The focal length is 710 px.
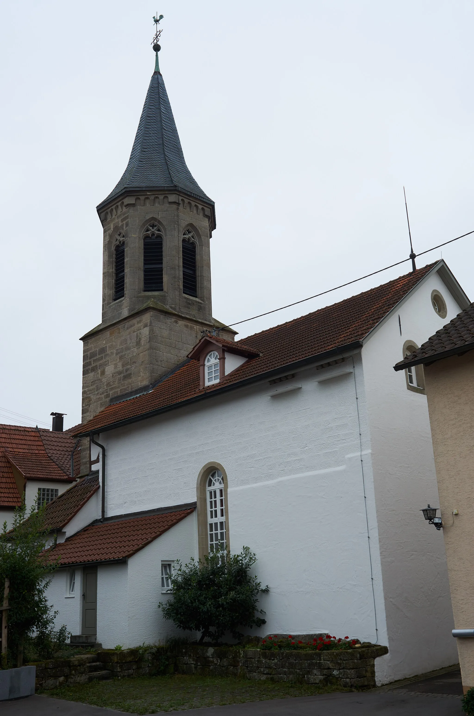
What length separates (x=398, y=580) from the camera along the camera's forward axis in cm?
1439

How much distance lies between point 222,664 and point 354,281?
9497 mm

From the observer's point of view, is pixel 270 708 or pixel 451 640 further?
pixel 451 640

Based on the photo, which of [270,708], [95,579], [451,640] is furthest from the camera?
[95,579]

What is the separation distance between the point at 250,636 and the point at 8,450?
1598cm

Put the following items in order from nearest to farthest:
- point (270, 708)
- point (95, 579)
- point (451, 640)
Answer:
1. point (270, 708)
2. point (451, 640)
3. point (95, 579)

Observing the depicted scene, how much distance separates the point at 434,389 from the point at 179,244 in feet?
56.7

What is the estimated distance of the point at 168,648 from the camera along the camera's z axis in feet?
54.8

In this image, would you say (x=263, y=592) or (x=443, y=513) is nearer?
(x=443, y=513)

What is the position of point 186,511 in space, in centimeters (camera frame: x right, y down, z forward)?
(-132, 400, 1844)

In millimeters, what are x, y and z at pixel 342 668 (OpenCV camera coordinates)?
(1944, 5705, 12984)

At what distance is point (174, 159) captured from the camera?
3086cm

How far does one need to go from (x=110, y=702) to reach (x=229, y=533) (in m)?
5.56

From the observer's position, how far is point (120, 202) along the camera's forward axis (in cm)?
2891

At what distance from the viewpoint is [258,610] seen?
52.9 ft

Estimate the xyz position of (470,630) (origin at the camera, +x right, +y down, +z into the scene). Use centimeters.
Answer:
(364, 425, 1102)

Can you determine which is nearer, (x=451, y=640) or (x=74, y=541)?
(x=451, y=640)

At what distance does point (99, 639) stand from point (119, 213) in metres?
17.4

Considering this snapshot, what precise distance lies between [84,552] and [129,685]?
4866mm

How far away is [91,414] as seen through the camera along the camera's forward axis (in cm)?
2684

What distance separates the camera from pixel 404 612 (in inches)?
561

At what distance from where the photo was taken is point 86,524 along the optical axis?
21484 mm

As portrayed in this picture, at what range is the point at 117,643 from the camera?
658 inches
